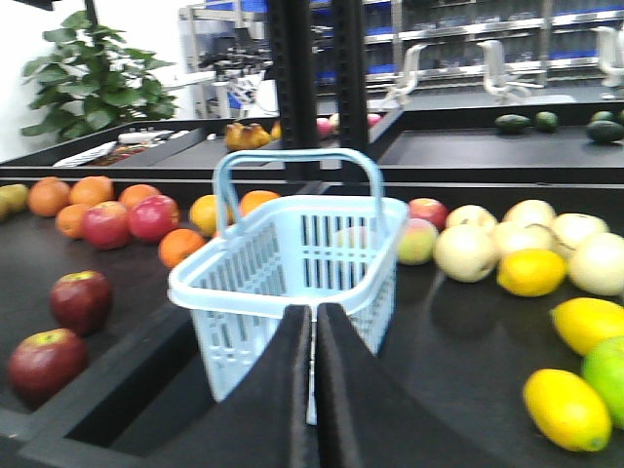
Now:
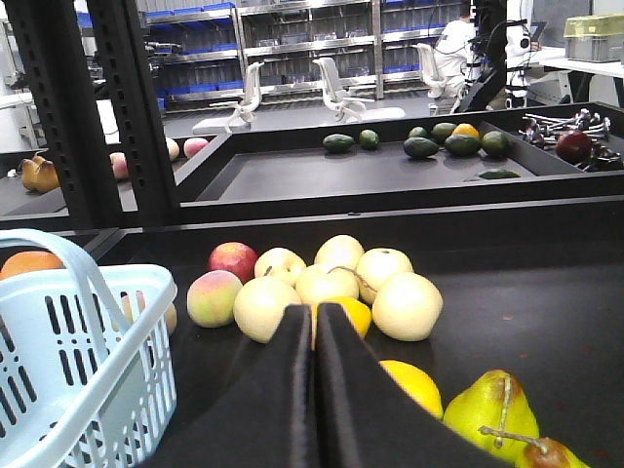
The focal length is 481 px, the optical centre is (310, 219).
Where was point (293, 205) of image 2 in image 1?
[478, 173]
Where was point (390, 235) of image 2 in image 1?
[582, 204]
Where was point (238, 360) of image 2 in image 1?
[437, 290]
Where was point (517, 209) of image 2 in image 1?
out of view
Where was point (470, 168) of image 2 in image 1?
out of view
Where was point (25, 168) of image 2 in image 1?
[228, 132]
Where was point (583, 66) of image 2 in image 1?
out of view
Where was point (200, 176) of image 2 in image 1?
[379, 146]
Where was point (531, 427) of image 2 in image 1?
out of view
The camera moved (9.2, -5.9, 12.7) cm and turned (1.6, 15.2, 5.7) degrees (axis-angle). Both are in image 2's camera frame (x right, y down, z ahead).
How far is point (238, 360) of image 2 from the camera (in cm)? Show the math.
Same point in image 1: (437, 290)
Lens distortion: small
Without the rotation = (437, 290) rotated by (-1.6, -15.2, -5.7) degrees = (314, 295)
Shift in x = 314 − 238 = 76 px
Pixels from centre = 314 − 310 = 4 px
Depth = (focal length × move right − pixels from centre × move ahead) / shift = (481 × 9.2 − 4 × 12.7) / 76 = (4425.2 − 50.8) / 76 = 4374.4 / 76 = 57.6 cm
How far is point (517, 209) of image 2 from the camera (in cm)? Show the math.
Same point in image 1: out of view, so can't triangulate
Depth ≈ 76.8 cm
